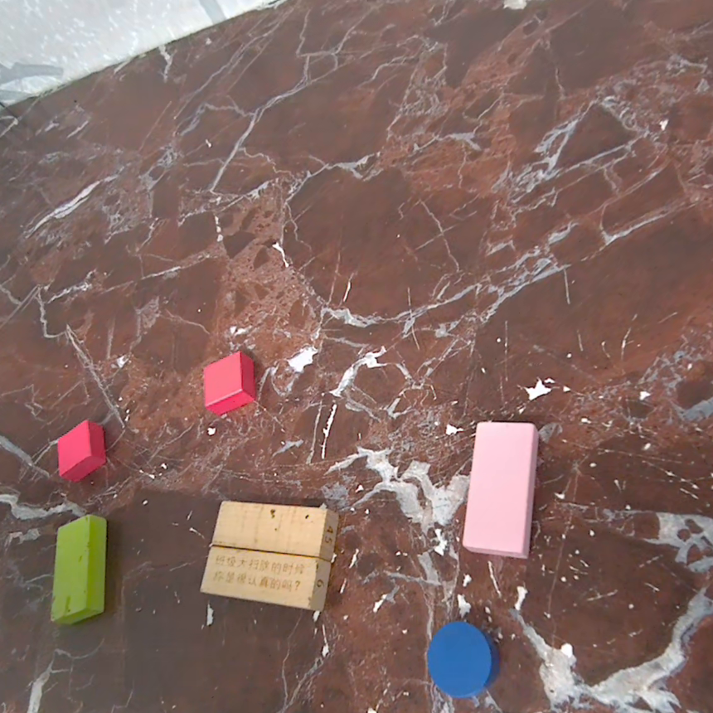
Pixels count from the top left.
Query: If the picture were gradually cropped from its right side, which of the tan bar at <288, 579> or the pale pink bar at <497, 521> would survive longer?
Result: the tan bar
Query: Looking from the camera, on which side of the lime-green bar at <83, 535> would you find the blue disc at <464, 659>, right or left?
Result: right
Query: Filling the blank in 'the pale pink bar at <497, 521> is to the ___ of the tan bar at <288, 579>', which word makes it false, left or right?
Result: left
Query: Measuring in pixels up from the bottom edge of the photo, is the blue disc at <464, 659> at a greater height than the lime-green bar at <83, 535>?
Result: no
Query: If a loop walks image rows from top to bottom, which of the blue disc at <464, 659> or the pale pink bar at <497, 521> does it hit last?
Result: the blue disc
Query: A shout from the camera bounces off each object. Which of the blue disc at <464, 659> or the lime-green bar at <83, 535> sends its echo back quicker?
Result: the blue disc
